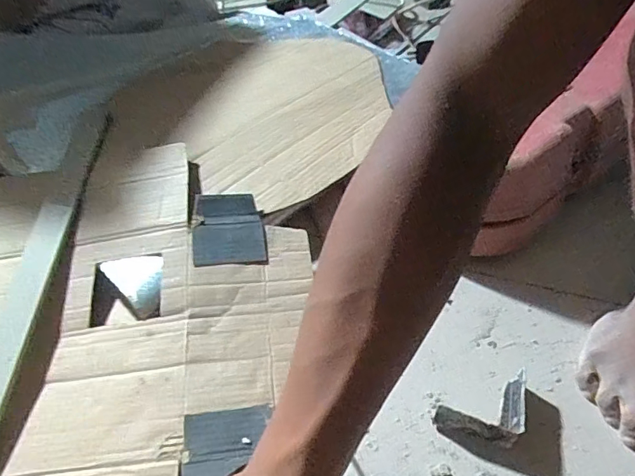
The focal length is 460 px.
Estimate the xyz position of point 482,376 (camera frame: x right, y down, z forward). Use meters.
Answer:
(0.166, 0.140, 0.465)

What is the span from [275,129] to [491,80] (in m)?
0.456

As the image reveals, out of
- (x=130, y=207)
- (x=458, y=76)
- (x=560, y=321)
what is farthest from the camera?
(x=130, y=207)

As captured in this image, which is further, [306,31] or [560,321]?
[306,31]

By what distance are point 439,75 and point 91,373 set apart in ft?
1.403

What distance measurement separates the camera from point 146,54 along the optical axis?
807mm

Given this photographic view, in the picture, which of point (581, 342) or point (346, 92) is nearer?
point (581, 342)

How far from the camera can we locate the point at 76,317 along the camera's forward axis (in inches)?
19.75

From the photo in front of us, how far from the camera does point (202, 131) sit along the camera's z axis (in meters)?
0.672

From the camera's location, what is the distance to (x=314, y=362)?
0.245 m

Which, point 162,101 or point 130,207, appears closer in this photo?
point 130,207

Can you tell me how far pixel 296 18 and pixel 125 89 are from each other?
14.19 inches

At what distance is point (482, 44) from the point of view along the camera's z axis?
8.72 inches

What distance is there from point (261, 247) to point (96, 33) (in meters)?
0.559

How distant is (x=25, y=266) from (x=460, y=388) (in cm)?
49.7

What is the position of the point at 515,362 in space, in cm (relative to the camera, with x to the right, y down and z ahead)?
(20.2, 12.7, 47.3)

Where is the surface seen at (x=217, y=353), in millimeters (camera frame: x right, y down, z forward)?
(-102, 119, 473)

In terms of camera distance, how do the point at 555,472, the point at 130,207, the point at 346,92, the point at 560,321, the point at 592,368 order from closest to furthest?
the point at 555,472, the point at 592,368, the point at 560,321, the point at 130,207, the point at 346,92

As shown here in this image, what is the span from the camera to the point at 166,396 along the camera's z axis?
444 mm

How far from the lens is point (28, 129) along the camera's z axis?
0.657m

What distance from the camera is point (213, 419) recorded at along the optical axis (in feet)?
1.411

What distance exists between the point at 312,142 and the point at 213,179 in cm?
14.9

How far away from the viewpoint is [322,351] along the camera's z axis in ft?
0.798
